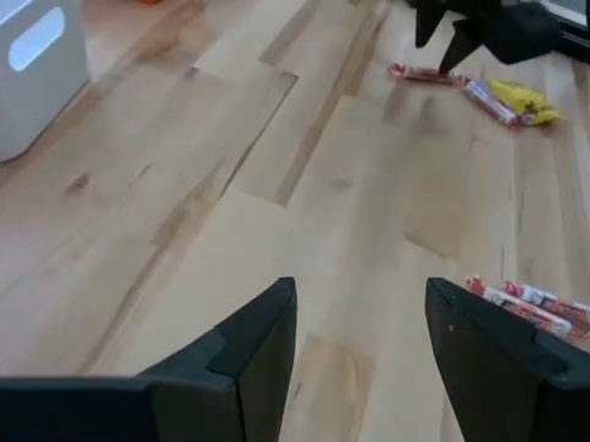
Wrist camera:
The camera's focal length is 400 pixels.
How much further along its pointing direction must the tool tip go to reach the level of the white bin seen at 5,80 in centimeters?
13.9
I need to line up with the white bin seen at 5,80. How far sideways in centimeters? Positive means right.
-19.1
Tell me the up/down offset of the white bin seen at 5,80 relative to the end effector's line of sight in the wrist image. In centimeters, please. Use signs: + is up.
5.6
